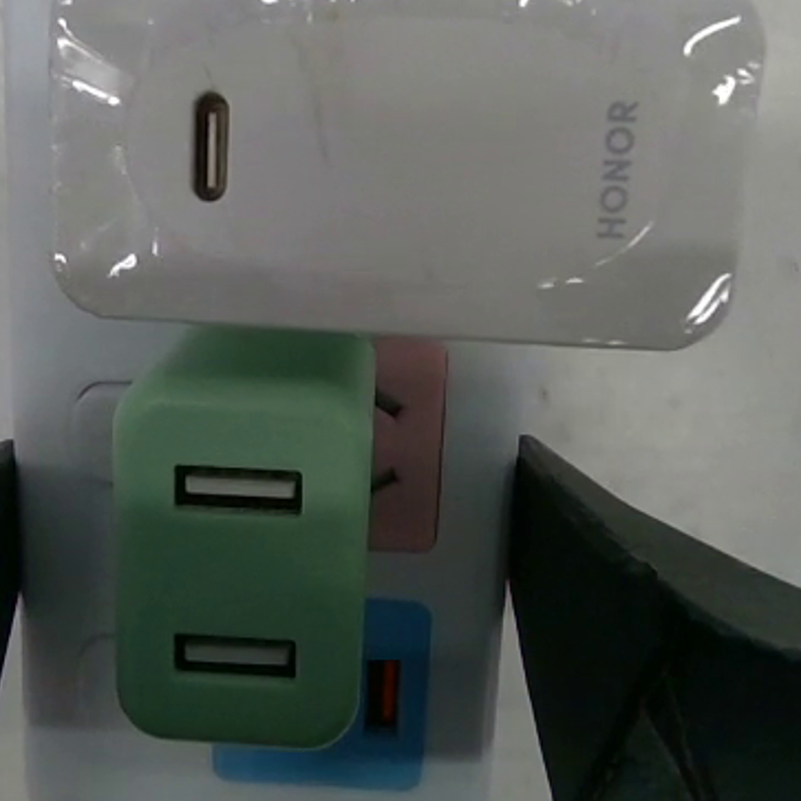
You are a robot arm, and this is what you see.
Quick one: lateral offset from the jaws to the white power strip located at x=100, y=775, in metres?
0.026 m left.
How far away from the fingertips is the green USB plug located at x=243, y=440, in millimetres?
About 58 mm.
